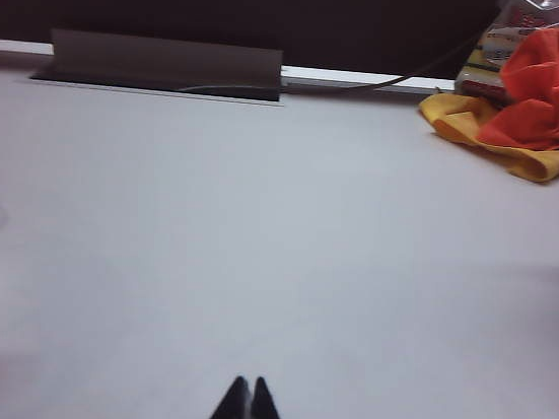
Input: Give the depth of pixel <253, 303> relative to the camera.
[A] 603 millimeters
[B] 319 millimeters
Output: [B]
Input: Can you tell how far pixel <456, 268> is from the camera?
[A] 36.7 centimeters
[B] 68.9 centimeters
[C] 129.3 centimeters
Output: [A]
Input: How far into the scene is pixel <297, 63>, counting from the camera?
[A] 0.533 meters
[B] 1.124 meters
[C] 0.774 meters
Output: [C]
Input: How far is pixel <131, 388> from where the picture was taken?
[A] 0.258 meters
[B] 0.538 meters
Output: [A]
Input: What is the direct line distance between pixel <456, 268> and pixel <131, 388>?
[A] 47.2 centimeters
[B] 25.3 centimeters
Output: [B]
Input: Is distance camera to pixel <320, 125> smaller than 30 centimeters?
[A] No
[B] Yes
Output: [A]
